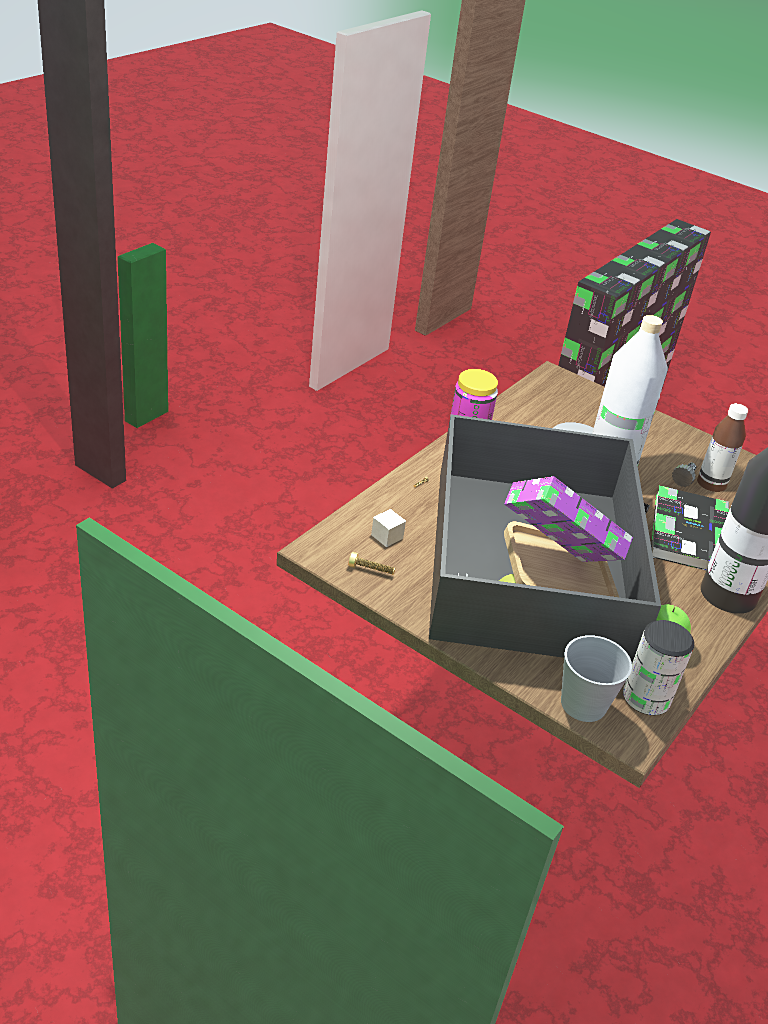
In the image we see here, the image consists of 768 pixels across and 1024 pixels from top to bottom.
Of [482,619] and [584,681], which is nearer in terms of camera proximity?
[584,681]

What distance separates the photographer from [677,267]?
316.7cm

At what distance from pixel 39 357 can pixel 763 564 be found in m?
2.76

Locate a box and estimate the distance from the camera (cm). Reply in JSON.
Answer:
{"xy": [568, 520], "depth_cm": 153.2}

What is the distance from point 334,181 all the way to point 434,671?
1490 mm

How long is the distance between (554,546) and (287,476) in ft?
5.84

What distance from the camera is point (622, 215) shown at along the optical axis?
5.21 meters

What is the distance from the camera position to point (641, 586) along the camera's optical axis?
1583mm

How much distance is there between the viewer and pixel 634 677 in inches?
57.99

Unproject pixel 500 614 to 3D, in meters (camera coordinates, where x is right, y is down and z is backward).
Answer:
(0.160, 0.141, -1.519)

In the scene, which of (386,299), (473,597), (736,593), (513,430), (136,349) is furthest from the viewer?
(386,299)

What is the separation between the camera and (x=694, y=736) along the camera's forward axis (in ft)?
8.85

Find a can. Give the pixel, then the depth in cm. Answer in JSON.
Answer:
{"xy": [658, 667], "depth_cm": 143.3}

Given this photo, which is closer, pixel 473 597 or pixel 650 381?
pixel 473 597

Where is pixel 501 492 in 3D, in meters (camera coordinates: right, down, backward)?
(0.196, -0.033, -1.845)

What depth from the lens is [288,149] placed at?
17.713 feet

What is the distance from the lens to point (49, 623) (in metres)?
2.76

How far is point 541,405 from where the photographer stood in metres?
2.08

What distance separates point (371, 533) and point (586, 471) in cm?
38.8
